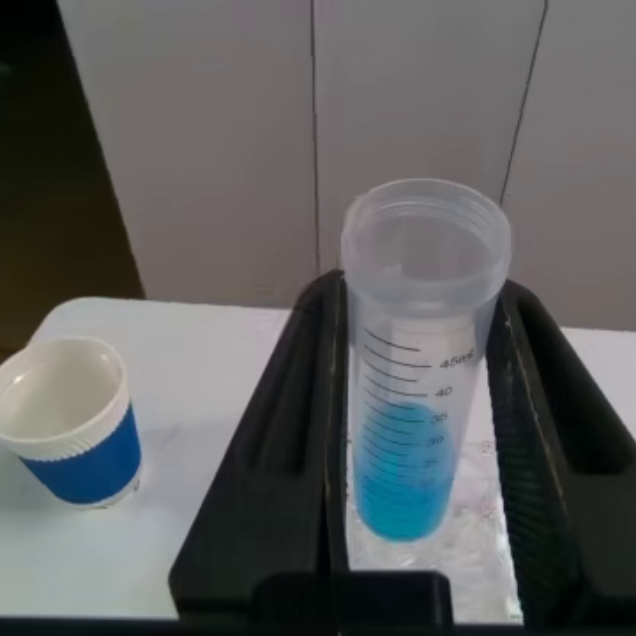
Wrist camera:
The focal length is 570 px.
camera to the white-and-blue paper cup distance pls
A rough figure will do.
33 centimetres
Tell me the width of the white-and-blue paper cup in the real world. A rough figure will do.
7 centimetres
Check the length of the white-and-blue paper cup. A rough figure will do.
11 centimetres
